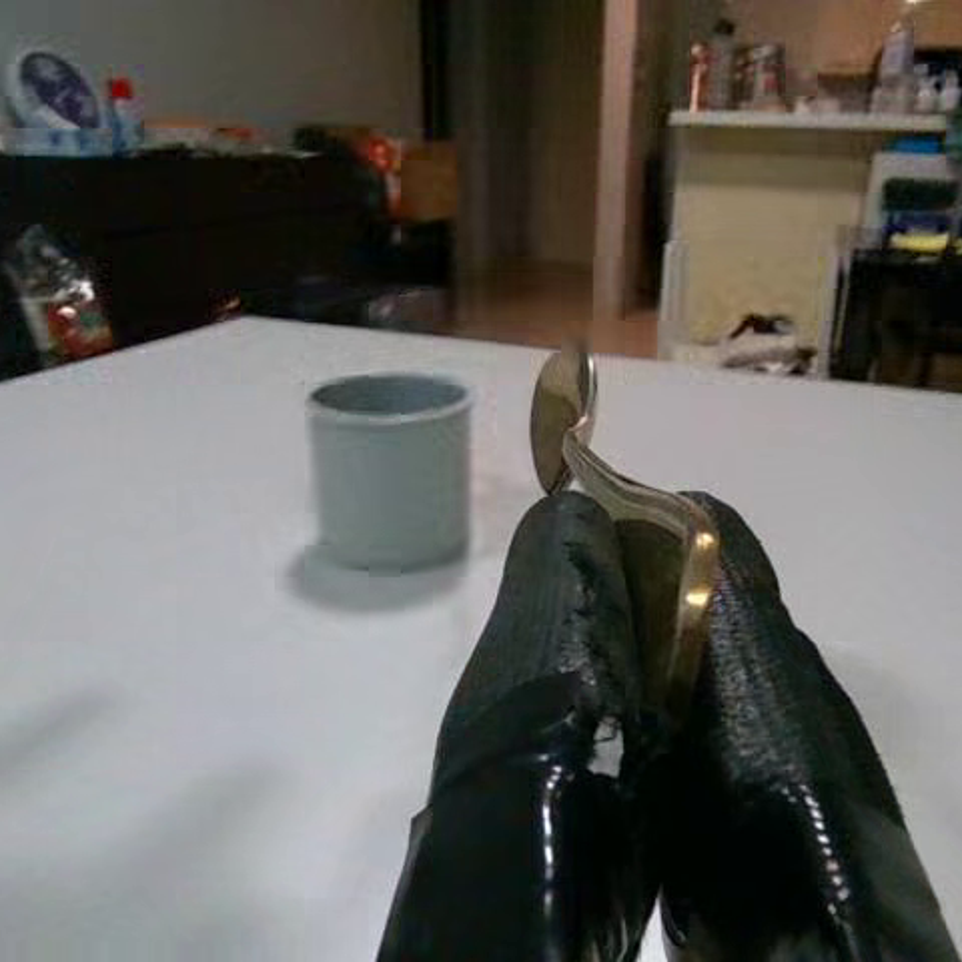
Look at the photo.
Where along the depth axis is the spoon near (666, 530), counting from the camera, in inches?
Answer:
3 inches.
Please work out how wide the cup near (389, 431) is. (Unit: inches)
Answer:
3 inches.
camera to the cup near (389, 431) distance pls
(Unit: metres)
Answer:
0.35 metres.
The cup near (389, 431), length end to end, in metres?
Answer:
0.10 metres.
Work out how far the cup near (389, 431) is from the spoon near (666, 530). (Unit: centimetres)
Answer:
29 centimetres.
